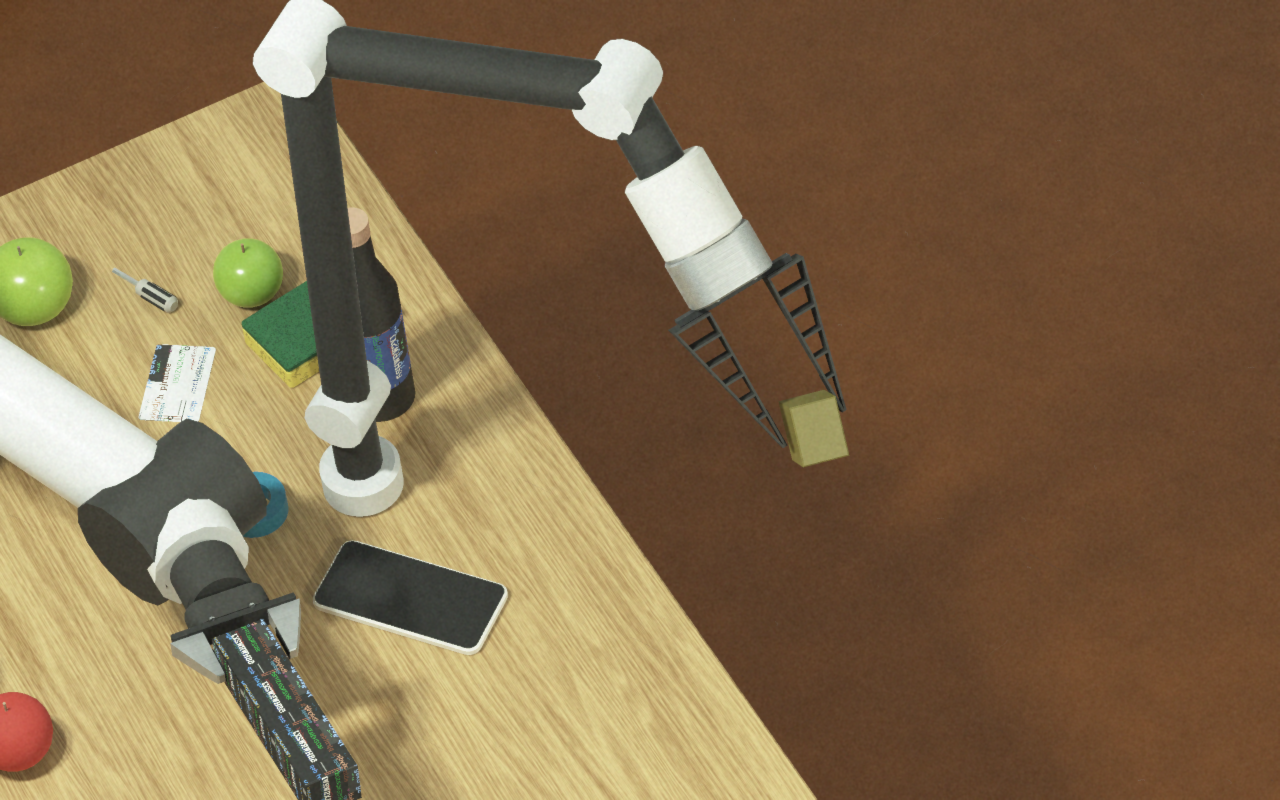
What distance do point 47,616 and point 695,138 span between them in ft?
5.008

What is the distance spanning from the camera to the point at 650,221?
350.6 centimetres

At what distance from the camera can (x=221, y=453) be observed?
368.2cm

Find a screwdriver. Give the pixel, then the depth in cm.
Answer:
(151,292), 403.4 cm

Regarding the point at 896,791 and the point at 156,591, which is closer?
the point at 156,591

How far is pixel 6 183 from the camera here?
5194 mm

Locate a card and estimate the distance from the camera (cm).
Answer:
[177,383], 398.5 cm

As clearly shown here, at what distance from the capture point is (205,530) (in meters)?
3.638

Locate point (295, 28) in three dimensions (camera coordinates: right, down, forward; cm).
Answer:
(-26.2, -28.3, 343.8)

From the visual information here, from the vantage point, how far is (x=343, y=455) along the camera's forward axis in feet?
12.581

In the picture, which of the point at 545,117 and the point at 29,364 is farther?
the point at 545,117

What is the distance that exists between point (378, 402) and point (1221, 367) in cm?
139.1

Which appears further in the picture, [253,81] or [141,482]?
[253,81]

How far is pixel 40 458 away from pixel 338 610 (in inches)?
11.60

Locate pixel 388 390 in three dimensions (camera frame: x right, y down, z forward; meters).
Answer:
(-0.212, -0.008, 3.814)

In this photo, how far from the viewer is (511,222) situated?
5.104m

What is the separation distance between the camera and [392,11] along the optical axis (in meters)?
5.326

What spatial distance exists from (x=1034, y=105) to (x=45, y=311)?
153.8 centimetres

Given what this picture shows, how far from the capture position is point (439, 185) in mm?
5147
